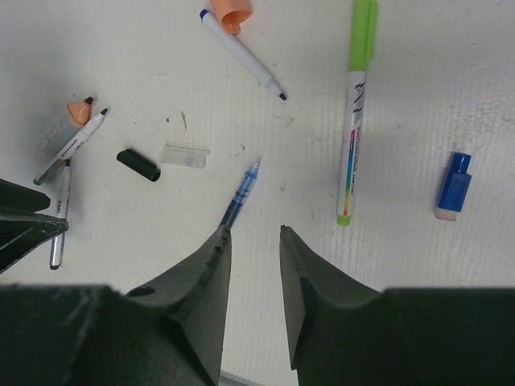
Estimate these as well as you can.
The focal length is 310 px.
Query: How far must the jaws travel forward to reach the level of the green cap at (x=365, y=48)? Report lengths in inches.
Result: The green cap at (x=365, y=48) is 4.1 in ahead.
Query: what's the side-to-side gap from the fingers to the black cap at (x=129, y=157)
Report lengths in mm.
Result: It's 112 mm to the left.
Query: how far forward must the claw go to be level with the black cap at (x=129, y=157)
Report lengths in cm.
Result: That'd be 11.8 cm.
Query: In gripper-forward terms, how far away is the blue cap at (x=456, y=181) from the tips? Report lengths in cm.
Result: The blue cap at (x=456, y=181) is 3.9 cm ahead.
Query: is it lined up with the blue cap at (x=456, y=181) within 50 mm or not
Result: no
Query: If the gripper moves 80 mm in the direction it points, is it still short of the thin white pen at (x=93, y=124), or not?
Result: yes
